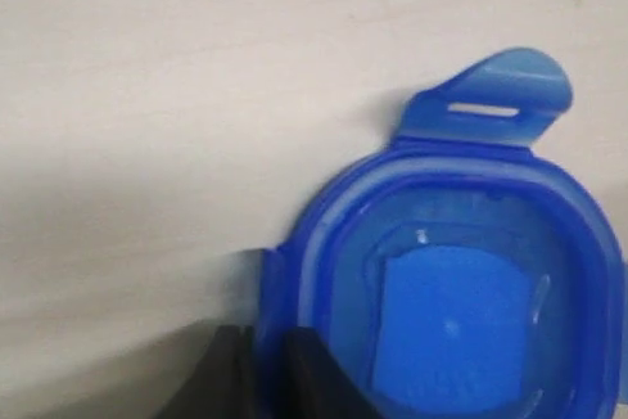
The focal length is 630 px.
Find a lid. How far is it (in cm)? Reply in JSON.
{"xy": [452, 267], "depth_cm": 14.3}
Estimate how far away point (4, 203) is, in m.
0.121
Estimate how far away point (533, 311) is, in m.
0.148
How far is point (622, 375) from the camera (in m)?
0.155
